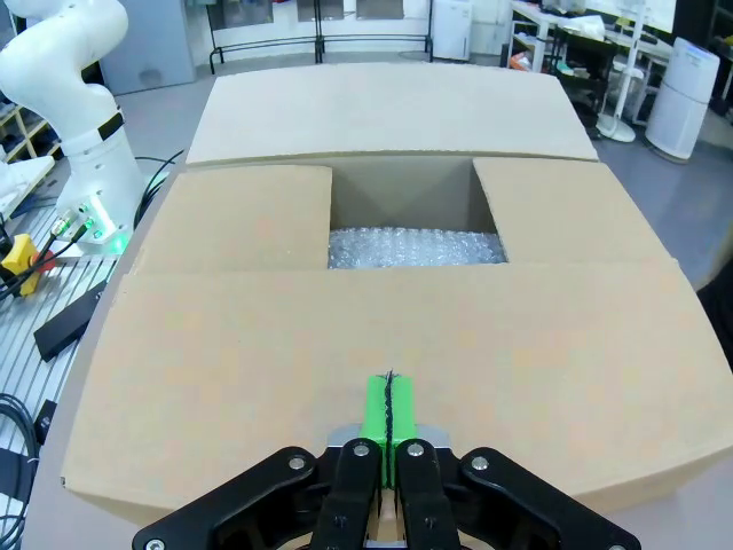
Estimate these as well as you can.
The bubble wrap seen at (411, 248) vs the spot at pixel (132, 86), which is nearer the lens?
The bubble wrap seen at (411, 248) is nearer the lens.

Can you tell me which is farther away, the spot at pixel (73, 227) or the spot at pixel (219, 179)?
The spot at pixel (73, 227) is the farther one.

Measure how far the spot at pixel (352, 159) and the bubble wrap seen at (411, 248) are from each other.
roughly 0.085 m

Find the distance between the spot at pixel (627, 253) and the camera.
0.218 m, roughly.

